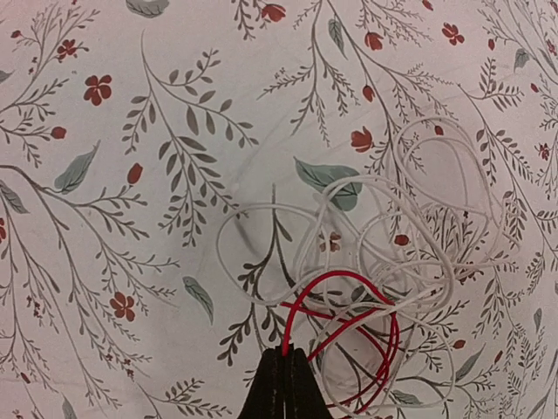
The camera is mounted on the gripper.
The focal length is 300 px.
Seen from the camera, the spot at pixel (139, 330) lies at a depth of 0.12 m.
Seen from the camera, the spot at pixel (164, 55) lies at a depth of 0.12 m.
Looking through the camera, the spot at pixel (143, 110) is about 0.12 m away.
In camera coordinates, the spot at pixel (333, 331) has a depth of 0.13 m.
